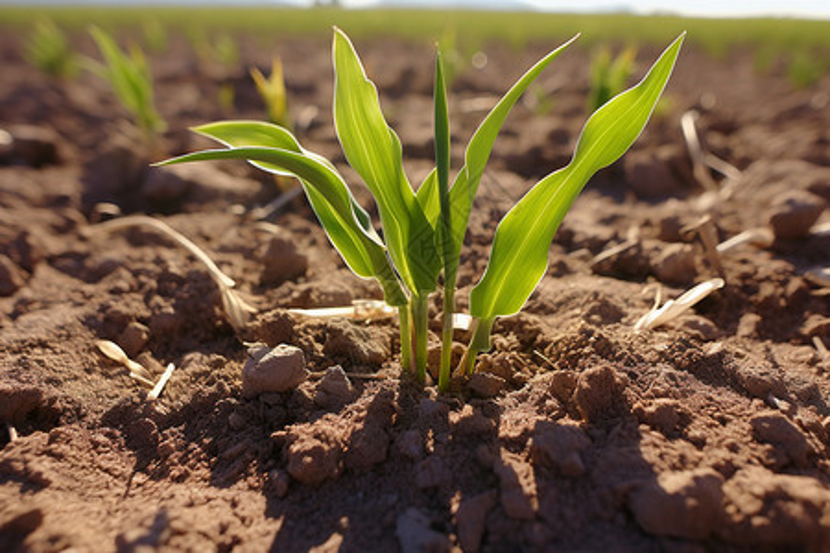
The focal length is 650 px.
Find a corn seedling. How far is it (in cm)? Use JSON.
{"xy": [434, 200], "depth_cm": 21.7}
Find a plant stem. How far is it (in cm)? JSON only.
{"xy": [447, 336], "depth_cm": 22.1}
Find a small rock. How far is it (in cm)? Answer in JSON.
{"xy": [681, 504], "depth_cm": 17.5}
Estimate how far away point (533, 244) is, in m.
0.211
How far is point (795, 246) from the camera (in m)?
0.338
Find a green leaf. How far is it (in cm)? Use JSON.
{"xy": [559, 194], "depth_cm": 20.4}
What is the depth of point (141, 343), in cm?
28.1
